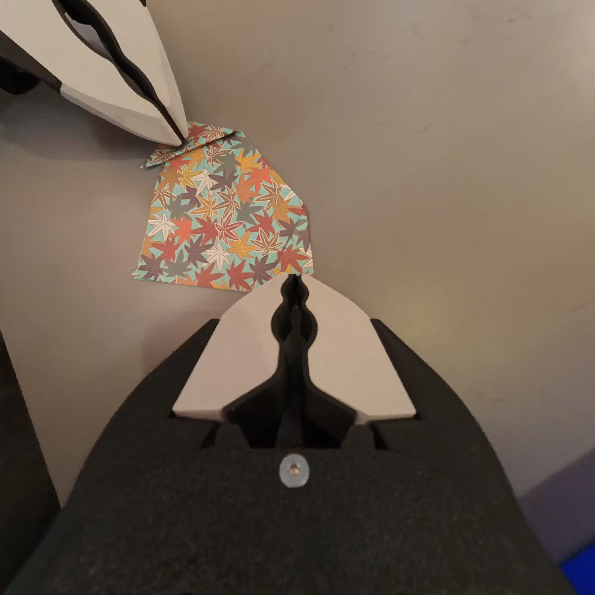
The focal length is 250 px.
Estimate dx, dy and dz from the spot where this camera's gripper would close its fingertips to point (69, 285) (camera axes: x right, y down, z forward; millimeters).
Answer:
(-138, 4, 9)

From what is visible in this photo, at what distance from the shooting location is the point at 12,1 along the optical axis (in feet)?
0.326

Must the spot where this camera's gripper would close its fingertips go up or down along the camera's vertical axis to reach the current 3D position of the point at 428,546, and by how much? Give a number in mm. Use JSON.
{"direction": "down", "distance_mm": 51}

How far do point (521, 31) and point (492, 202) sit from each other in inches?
4.94

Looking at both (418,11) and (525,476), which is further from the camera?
(418,11)

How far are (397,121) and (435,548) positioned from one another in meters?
0.199

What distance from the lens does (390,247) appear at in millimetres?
147

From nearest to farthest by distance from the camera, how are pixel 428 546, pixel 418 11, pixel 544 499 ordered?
pixel 428 546, pixel 544 499, pixel 418 11

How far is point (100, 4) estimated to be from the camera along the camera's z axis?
114mm

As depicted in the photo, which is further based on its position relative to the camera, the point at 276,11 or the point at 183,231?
the point at 276,11

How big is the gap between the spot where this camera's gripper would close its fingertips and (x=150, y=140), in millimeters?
137

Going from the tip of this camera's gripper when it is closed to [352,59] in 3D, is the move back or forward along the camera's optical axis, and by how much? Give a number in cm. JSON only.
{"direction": "forward", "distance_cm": 2.6}

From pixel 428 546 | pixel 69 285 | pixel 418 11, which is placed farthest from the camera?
pixel 418 11

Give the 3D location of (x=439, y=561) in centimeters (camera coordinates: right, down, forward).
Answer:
(2.2, 4.1, 3.9)

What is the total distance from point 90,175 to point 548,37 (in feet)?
1.031

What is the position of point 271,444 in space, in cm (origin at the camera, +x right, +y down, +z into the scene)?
(-1.4, 7.8, 13.3)

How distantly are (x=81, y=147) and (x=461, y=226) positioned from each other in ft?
0.818

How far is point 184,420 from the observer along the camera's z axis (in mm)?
61

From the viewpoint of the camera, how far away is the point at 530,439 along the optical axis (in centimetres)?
12.7

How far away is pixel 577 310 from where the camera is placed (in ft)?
0.448

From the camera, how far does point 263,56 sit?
0.172 m

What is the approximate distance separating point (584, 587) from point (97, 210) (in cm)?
31.2

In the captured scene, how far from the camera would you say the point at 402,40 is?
0.169 m

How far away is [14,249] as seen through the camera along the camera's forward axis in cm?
15.7

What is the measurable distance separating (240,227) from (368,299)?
0.088 m

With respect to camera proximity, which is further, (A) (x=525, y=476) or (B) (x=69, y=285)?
(B) (x=69, y=285)

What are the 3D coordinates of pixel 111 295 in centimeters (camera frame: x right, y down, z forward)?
(-11.2, -0.1, 15.0)
